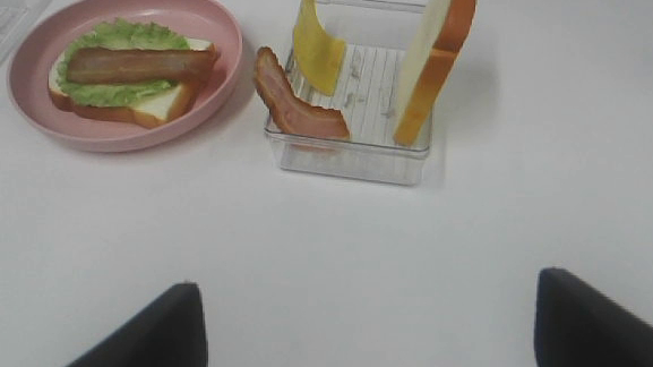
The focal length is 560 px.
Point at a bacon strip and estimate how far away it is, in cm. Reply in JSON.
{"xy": [92, 66], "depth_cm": 50.6}
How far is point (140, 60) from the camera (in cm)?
51.0
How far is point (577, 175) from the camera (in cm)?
47.8
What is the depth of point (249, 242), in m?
0.43
